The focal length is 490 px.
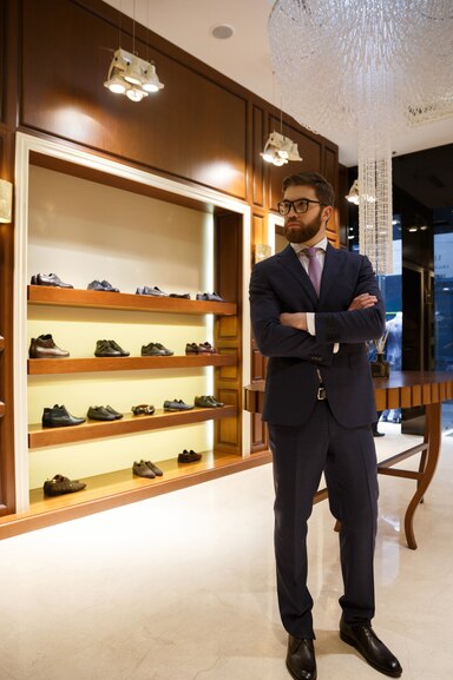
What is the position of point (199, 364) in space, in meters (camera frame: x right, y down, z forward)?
(-0.24, 0.23, 4.47)

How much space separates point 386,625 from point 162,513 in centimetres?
180

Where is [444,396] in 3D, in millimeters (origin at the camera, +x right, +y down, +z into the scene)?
(1177, 307, 2633)

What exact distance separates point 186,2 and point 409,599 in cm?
416

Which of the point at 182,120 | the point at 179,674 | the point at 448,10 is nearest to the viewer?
the point at 179,674

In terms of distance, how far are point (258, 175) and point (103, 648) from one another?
4.44 m

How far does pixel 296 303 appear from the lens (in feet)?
5.75

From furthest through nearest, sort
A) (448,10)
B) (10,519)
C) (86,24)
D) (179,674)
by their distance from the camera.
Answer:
(86,24) > (10,519) > (448,10) > (179,674)

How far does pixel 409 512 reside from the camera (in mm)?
2711

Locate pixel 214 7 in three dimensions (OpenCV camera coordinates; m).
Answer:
(-0.10, -2.55, 3.79)

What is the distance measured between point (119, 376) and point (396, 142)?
15.1 feet

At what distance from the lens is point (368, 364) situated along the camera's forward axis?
1787 millimetres

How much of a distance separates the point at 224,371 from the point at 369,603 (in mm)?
3323

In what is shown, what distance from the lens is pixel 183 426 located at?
479 centimetres

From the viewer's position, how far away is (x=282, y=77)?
295 cm

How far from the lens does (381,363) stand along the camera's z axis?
10.8ft

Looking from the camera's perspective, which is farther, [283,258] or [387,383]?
[387,383]

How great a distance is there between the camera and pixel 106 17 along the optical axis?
12.0ft

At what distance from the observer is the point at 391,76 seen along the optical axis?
2813 millimetres

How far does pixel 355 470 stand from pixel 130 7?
12.4 ft

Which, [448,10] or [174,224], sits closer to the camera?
[448,10]

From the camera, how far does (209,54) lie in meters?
4.40

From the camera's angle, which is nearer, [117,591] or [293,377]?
[293,377]
